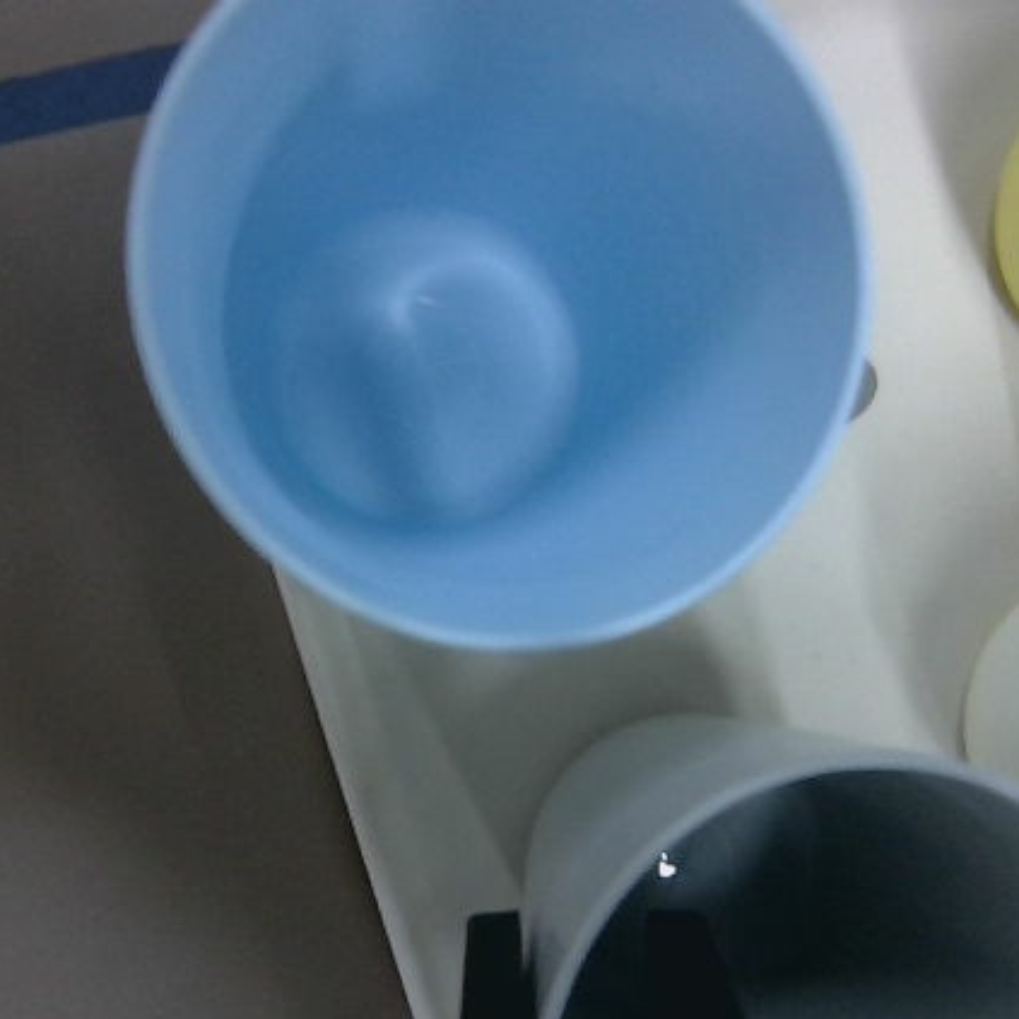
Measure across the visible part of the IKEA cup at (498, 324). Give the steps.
Physical span ≈ 7.4 cm
Endpoints: (133, 324), (863, 324)
Span in pixels = 863 - 133 = 730 px
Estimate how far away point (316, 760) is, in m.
0.20
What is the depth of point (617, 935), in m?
0.20
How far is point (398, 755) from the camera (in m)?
0.20
